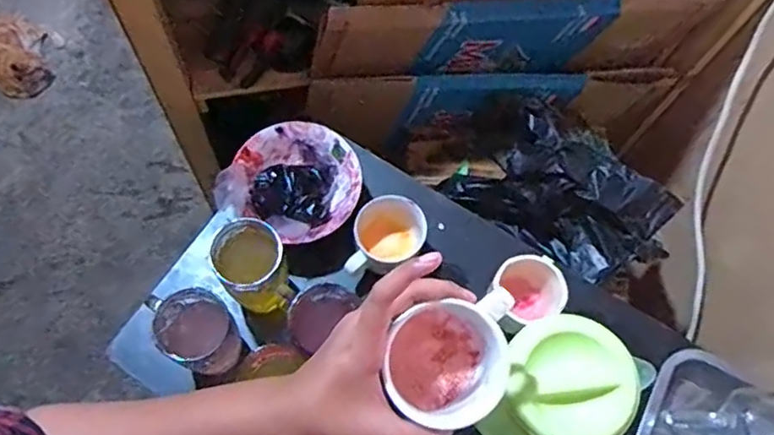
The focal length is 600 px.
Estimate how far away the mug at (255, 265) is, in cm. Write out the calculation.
Edges: (255, 218), (255, 313)
True size ~ 10.7 cm
Size in pixels = 313 - 218 = 95 px
Distance from the camera = focal length * true size / size in pixels = 600 * 10.7 / 95 = 67.6 cm
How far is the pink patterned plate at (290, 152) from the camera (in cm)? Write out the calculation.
Edges: (228, 177), (362, 177)
True size ~ 16.4 cm
Size in pixels = 362 - 228 = 134 px
Distance from the camera = focal length * true size / size in pixels = 600 * 16.4 / 134 = 73.4 cm
